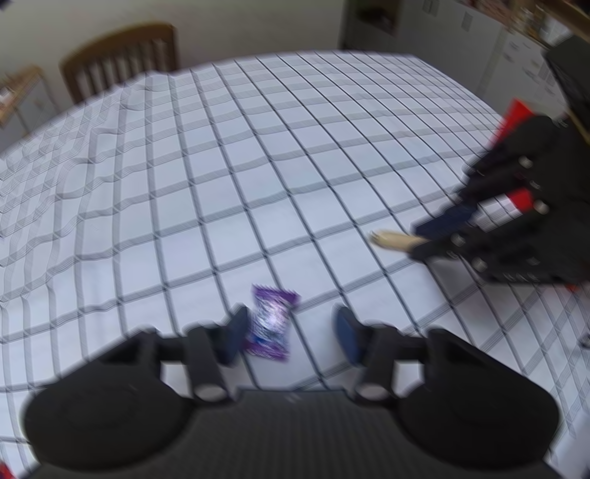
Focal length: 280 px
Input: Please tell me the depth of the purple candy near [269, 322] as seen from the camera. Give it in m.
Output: 0.158
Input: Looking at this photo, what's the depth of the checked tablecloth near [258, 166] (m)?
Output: 0.240
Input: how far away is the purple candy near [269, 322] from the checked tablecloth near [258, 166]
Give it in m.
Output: 0.144
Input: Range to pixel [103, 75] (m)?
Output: 0.658
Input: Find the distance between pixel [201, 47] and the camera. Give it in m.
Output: 0.785
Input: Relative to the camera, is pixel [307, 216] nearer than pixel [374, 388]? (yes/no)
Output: No
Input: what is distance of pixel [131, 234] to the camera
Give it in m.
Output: 0.194
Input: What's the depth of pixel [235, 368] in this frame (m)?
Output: 0.150
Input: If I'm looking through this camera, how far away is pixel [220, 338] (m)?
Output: 0.104
